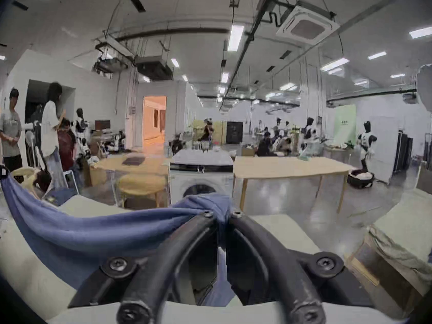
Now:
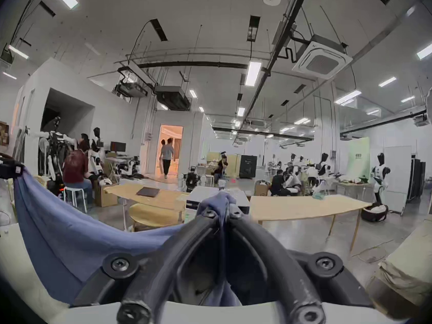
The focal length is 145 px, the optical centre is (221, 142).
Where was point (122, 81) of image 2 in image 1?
[101, 58]
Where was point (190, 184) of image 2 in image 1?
[176, 150]
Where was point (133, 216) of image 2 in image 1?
[122, 188]
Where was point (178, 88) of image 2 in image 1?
[158, 58]
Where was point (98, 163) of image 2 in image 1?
[84, 144]
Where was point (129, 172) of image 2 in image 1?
[116, 148]
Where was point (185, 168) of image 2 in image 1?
[170, 136]
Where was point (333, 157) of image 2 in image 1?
[320, 123]
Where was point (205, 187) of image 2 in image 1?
[190, 151]
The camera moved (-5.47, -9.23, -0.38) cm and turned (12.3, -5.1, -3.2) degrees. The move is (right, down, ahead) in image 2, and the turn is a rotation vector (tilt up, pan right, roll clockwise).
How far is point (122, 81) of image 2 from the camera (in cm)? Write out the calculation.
Same point in image 1: (101, 58)
Lens distortion: too large to triangulate
Depth by eye: about 446.9 cm
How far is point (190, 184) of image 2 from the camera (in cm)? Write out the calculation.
Same point in image 1: (176, 150)
Lens distortion: small
Corrected for the turn = (176, 150) rotated by (-12.3, 5.1, 3.2) degrees = (187, 179)
Shift in y = 179 - 184 = -5 px, too small to triangulate
Depth by eye: about 263.8 cm
